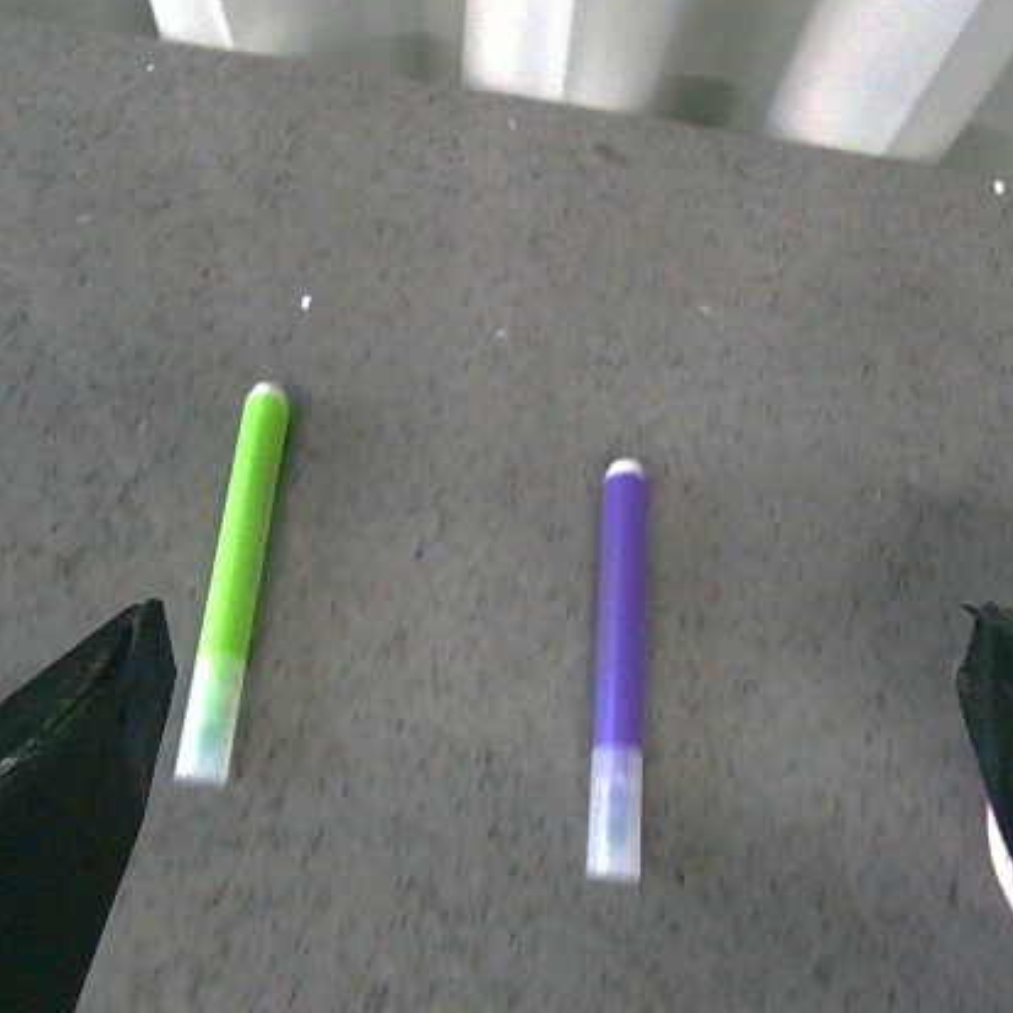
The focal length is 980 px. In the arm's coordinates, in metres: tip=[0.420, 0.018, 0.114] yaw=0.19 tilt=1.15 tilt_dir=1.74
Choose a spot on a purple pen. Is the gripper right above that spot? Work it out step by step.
Purple pen: at (619, 658)
Where the gripper would land: (459, 956)
Gap right in the picture ≈ 0.048 m
Gap up in the picture ≈ 0.082 m
Picture right, in the arm's axes = (cos(yaw), sin(yaw)) = (cos(0.19), sin(0.19)) = (0.982, 0.189)
Picture up, in the arm's axes = (-sin(yaw), cos(yaw)) = (-0.189, 0.982)
Move = gap right × picture right + gap up × picture up = 0.048 × (0.982, 0.189) + 0.082 × (-0.189, 0.982) = (0.032, 0.090) m
Target = tip + move = (0.420, 0.018) + (0.032, 0.090) = (0.452, 0.108) m
Length of the move = √(0.032² + 0.090²) = 0.096 m
Lined up (within 0.02 m)? 0.096 ≥ 0.02, so no
